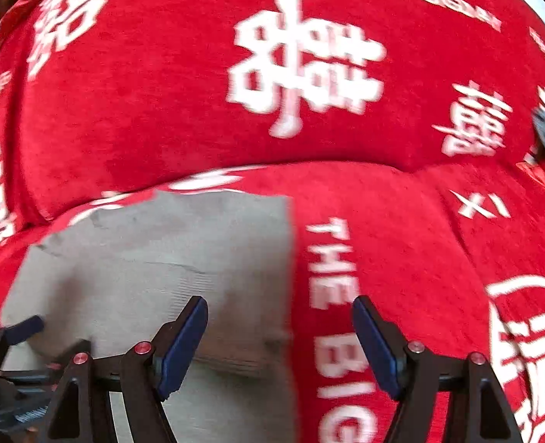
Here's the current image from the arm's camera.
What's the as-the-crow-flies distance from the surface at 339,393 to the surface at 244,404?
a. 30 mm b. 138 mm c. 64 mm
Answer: c.
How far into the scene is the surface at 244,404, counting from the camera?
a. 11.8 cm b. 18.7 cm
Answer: a.
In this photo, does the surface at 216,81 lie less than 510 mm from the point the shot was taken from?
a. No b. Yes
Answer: b.
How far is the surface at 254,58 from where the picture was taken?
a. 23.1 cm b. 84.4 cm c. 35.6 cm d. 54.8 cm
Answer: a.
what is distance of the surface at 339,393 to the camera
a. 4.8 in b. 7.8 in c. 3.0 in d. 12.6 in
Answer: a.
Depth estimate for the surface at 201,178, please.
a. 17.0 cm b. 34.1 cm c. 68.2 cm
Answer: b.
